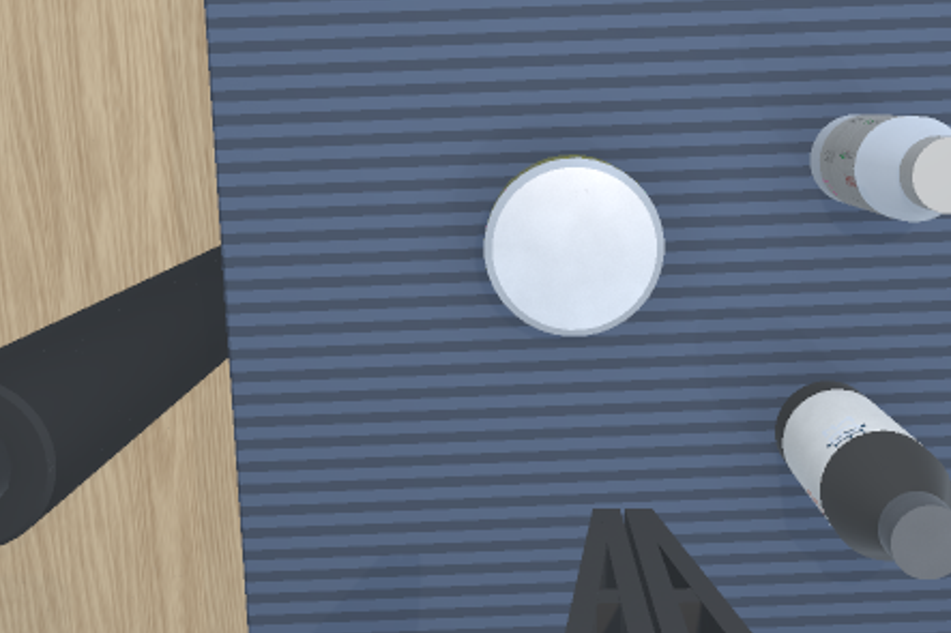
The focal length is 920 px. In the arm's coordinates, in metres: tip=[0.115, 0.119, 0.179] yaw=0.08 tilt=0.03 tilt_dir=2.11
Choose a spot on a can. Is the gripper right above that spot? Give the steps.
Can: at (574, 245)
Going straight down, the gripper lands at: (559, 257)
Error right in the picture ≈ 0.006 m
Error up in the picture ≈ 0.006 m
Picture right, in the arm's axes = (cos(yaw), sin(yaw)) = (cos(0.08), sin(0.08)) = (0.997, 0.080)
Picture up, in the arm's axes = (-sin(yaw), cos(yaw)) = (-0.080, 0.997)
Move = error right × picture right + error up × picture up = 0.006 × (0.997, 0.080) + 0.006 × (-0.080, 0.997) = (0.006, 0.006) m
New position = tip + move = (0.115, 0.119) + (0.006, 0.006) = (0.121, 0.125) m
Distance to move = √(0.006² + 0.006²) = 0.008 m
Lined up (within 0.02 m)? 0.008 < 0.02, so yes
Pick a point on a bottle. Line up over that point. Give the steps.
Bottle: at (898, 166)
Going straight down, the gripper lands at: (559, 257)
Error right in the picture ≈ 0.134 m
Error up in the picture ≈ 0.046 m
Picture right, in the arm's axes = (cos(yaw), sin(yaw)) = (cos(0.08), sin(0.08)) = (0.997, 0.080)
Picture up, in the arm's axes = (-sin(yaw), cos(yaw)) = (-0.080, 0.997)
Move = error right × picture right + error up × picture up = 0.134 × (0.997, 0.080) + 0.046 × (-0.080, 0.997) = (0.130, 0.057) m
New position = tip + move = (0.115, 0.119) + (0.130, 0.057) = (0.245, 0.176) m
Distance to move = √(0.130² + 0.057²) = 0.142 m
Already lined up (within 0.02 m)? 0.142 ≥ 0.02, so no
